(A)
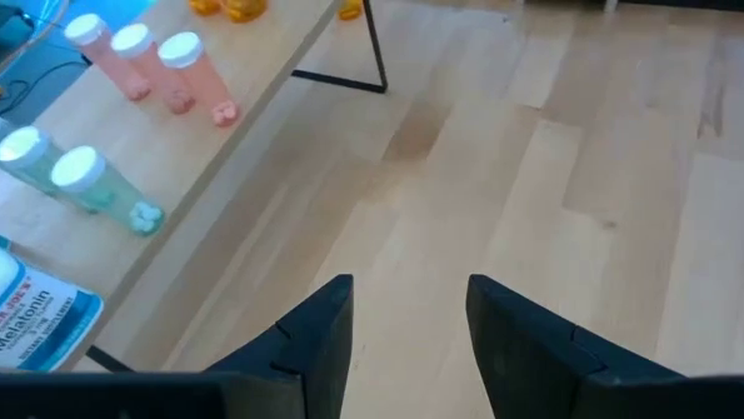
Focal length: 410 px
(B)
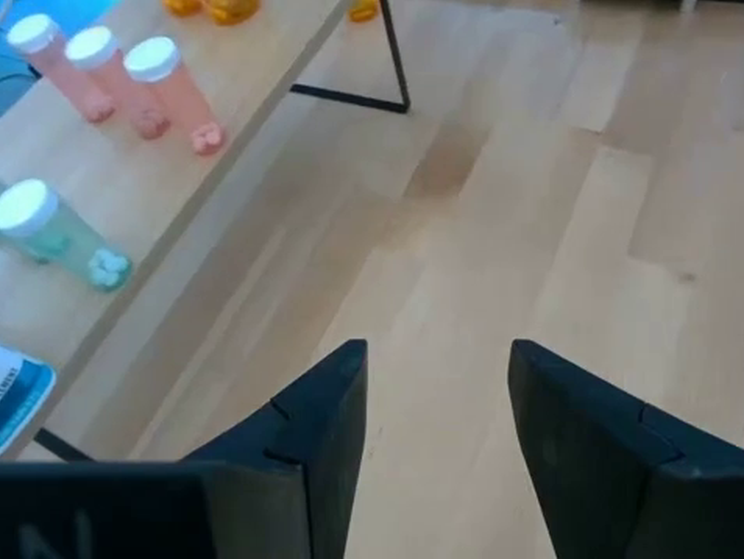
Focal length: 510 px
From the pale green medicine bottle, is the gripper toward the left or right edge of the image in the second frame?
Right.
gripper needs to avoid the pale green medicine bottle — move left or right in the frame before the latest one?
Right.
